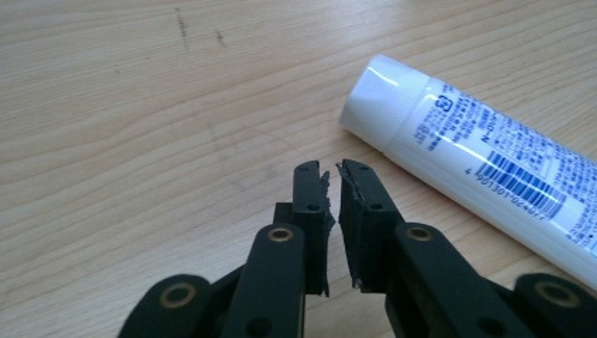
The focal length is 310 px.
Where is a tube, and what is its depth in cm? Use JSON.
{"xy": [499, 166], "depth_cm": 11.5}
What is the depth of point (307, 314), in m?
0.12
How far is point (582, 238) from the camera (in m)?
0.11
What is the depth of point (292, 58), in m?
0.18
